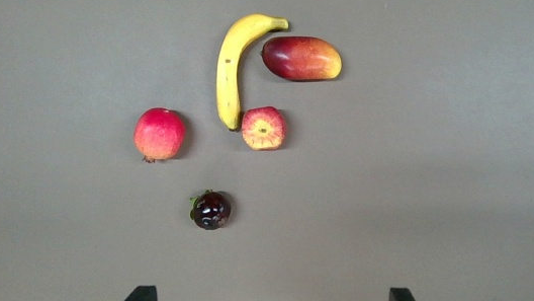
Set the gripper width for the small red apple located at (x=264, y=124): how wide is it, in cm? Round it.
Close to 6 cm.
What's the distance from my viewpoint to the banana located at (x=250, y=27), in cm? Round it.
Maybe 60 cm.
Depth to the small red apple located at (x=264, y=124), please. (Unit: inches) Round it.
Approximately 23 in.
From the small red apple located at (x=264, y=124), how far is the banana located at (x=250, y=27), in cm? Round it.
roughly 15 cm
